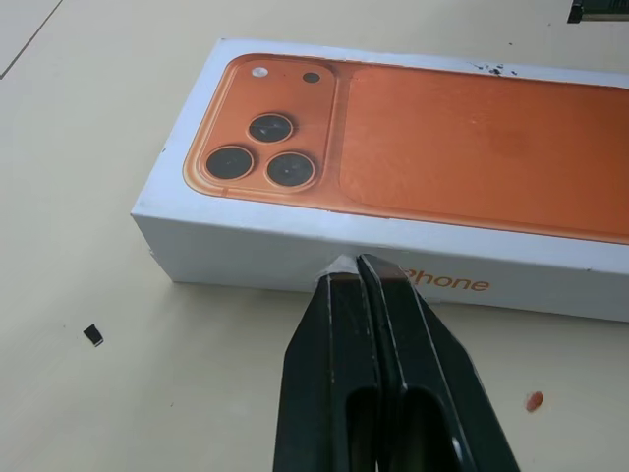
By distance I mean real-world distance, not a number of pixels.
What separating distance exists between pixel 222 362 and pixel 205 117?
0.08m

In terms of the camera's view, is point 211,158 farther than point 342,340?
Yes

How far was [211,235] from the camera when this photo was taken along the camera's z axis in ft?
0.36

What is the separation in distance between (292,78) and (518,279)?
9.7 centimetres

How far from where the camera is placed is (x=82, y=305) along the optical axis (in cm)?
13.5

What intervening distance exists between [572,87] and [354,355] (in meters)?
0.14

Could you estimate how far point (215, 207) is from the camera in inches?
4.22

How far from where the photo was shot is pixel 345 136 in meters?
0.12

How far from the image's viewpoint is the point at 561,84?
0.458ft

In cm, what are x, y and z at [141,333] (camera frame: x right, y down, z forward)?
(-5.8, 3.2, 12.8)

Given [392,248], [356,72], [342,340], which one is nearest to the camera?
[342,340]

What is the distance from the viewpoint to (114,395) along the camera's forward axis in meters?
0.12

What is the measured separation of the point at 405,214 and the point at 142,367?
0.308 ft

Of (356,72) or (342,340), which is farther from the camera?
(356,72)

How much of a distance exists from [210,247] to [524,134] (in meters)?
0.10

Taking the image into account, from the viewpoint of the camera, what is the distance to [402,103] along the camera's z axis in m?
0.13

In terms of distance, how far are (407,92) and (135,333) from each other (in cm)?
12.2

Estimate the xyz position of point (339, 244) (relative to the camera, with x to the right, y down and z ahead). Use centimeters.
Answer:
(0.6, 0.2, 10.1)

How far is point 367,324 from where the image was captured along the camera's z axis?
0.223ft

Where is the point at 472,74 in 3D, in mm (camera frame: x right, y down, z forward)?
(57, -60, 140)

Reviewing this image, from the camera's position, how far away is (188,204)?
0.11 m

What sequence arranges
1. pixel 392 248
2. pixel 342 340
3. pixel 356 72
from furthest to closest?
pixel 356 72, pixel 392 248, pixel 342 340

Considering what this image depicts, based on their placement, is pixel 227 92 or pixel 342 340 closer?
pixel 342 340
